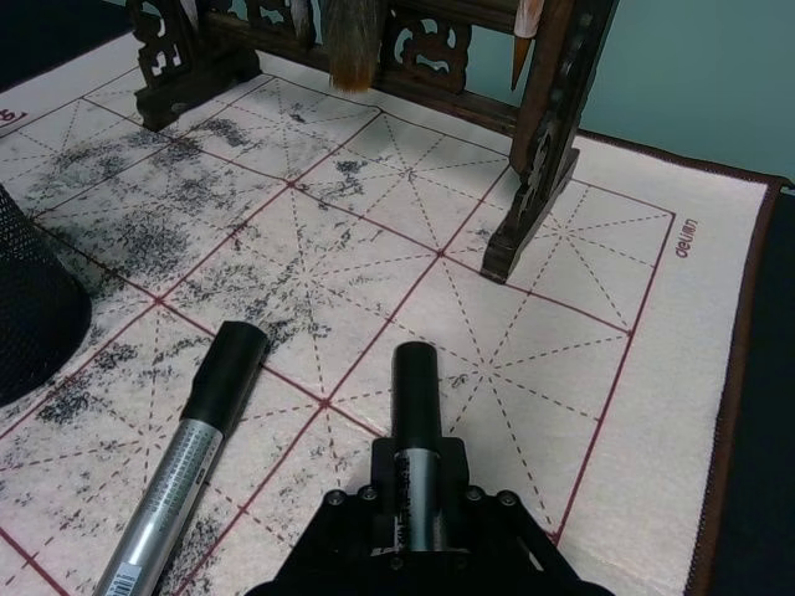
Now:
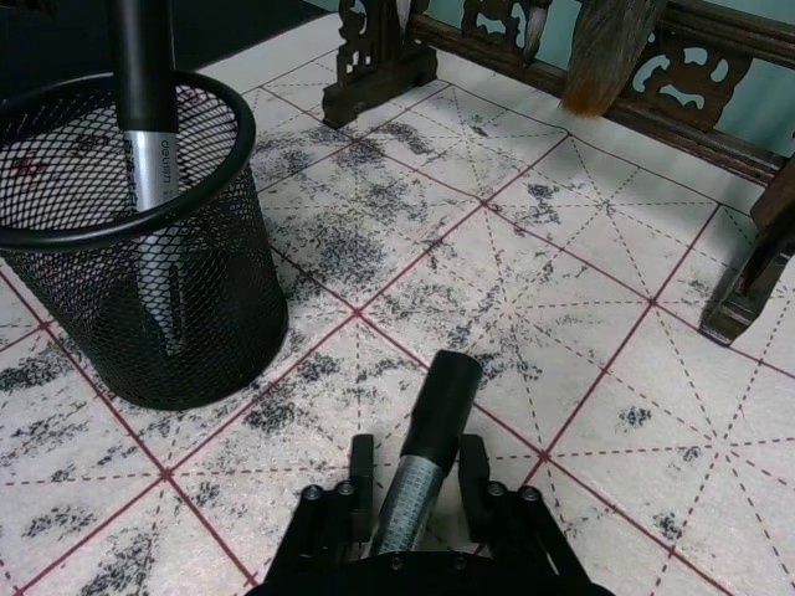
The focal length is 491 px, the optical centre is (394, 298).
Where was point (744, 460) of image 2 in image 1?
[504, 378]
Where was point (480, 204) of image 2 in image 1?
[286, 185]
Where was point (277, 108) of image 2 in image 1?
[98, 117]
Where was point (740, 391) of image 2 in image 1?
[508, 320]
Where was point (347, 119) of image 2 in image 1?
[167, 121]
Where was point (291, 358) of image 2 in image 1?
[88, 351]
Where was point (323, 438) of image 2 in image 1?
[115, 420]
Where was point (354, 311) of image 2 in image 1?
[156, 299]
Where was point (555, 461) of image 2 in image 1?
[335, 406]
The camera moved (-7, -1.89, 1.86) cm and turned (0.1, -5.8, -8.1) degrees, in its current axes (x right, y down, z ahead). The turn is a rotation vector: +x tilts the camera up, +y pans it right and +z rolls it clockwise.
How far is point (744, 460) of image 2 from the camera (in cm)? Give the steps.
Match in image 1: (504, 378)
Lens distortion: small
Corrected for the turn = (504, 378) rotated by (-0.1, 5.8, 8.1) degrees = (545, 400)
Disparity in x = 545 - 744 = -199 px
Pixels from centre = 545 - 394 = 151 px
Depth = (focal length * move right - pixels from centre * move ahead) / disparity = (491 * (-7) - 151 * 1.86) / (-199) = (-3437 - 280.86) / (-199) = -3717.86 / (-199) = 18.7 cm
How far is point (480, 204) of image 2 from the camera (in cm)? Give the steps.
Match in image 1: (286, 185)
Lens distortion: small
Corrected for the turn = (286, 185) rotated by (-0.1, 5.8, 8.1) degrees = (354, 177)
Disparity in x = 354 - 480 = -126 px
Pixels from centre = 354 - 394 = -40 px
Depth = (focal length * move right - pixels from centre * move ahead) / disparity = (491 * (-7) - (-40) * 1.86) / (-126) = (-3437 - (-74.4)) / (-126) = -3362.6 / (-126) = 26.7 cm
